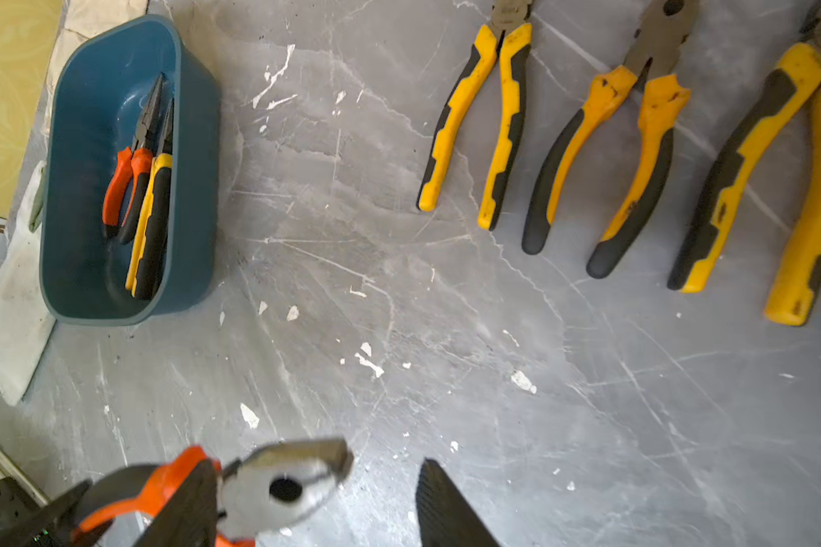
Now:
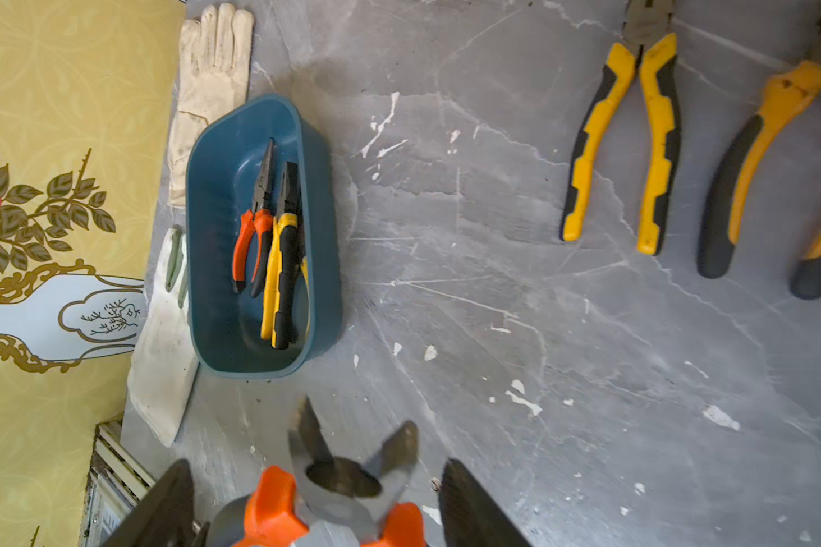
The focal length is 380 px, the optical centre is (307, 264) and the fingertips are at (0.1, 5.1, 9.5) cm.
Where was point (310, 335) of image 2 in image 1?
[164, 284]
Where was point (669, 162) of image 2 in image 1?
[511, 144]
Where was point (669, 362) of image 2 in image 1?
[491, 330]
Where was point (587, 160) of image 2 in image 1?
[448, 134]
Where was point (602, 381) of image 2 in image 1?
[436, 346]
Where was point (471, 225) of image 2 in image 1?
[344, 188]
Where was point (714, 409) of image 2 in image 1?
[520, 374]
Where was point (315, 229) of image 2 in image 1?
[183, 172]
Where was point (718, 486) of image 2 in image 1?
[514, 443]
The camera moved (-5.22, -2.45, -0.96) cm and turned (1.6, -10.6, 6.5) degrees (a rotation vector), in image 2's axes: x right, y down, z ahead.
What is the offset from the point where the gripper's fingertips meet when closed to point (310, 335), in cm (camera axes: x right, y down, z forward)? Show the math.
Match in image 1: (164, 284)
Lens distortion: small
With the camera's turn undone = (164, 284) rotated by (-1.6, 10.6, -6.5) degrees = (243, 305)
Shift in x = 243 - 310 = -67 px
Pixels from centre = 243 - 307 = -64 px
Depth = (focal length × move right - pixels from centre × move ahead) / shift = (380 × (-5.22) - (-64) × (-0.96)) / (-67) = (-1983.6 - 61.44) / (-67) = -2045.04 / (-67) = 30.5 cm
Right of the camera ≈ 0.3 cm
Down from the camera ≈ 5.3 cm
Offset = (right, down, depth) - fingertips = (0.3, 5.3, 30.5) - (0.1, 5.1, 9.5) = (0.2, 0.2, 21.0) cm
Between the fingers? no
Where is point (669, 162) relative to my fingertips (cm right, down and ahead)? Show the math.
Match in image 1: (511, 144)
Lens distortion: small
With the camera's turn undone = (511, 144) rotated by (-1.6, 10.6, -6.5) degrees = (593, 112)
Shift in x = 593 - 669 = -76 px
Pixels from centre = 593 - 307 = 286 px
Depth = (focal length × move right - pixels from centre × move ahead) / shift = (380 × (-5.22) - 286 × (-0.96)) / (-76) = (-1983.6 - (-274.56)) / (-76) = -1709.04 / (-76) = 22.5 cm
Right of the camera ≈ 21.5 cm
Down from the camera ≈ -5.6 cm
Offset = (right, down, depth) - fingertips = (21.5, -5.6, 22.5) - (0.1, 5.1, 9.5) = (21.4, -10.7, 13.0) cm
Between the fingers? no
